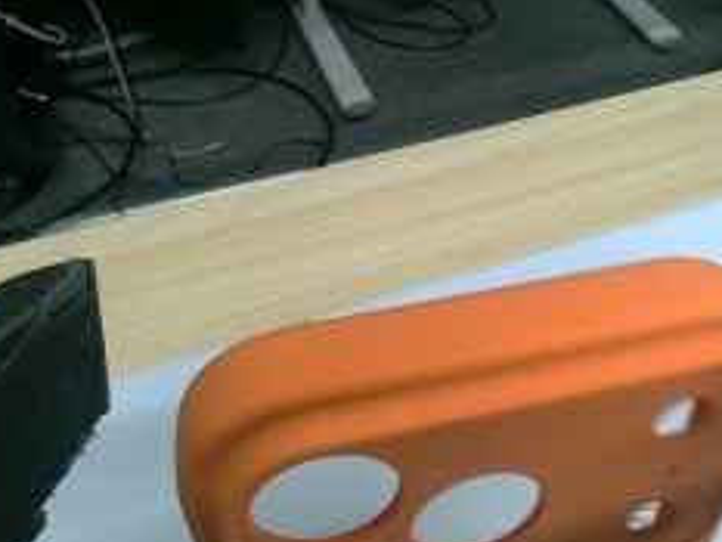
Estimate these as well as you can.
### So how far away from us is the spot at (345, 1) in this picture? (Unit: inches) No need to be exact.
That's 65 in.

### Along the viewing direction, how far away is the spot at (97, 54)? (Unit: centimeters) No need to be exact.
It's about 151 cm away.

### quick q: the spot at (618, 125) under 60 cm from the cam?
Yes.

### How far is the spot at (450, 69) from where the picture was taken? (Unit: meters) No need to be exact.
1.49 m.

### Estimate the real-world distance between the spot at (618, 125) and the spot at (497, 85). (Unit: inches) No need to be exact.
It comes to 46 in.

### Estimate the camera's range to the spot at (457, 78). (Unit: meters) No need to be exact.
Roughly 1.47 m.

